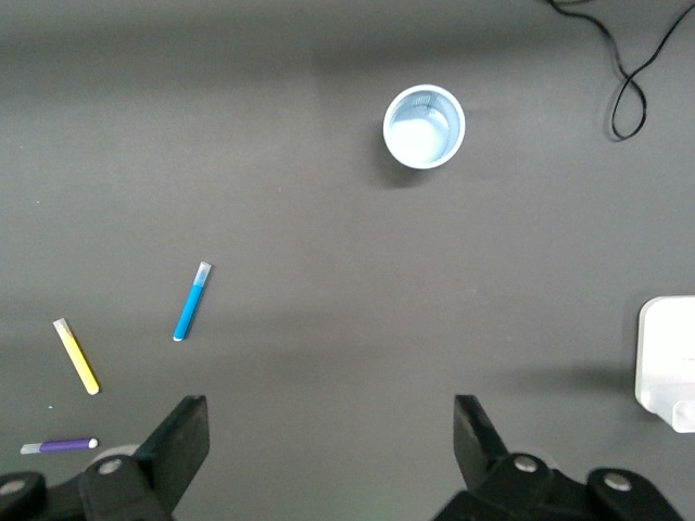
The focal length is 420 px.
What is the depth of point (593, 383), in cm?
61.0
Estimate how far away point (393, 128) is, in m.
0.554
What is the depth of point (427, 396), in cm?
63.7
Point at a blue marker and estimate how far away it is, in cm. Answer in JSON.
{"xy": [199, 282], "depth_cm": 62.9}
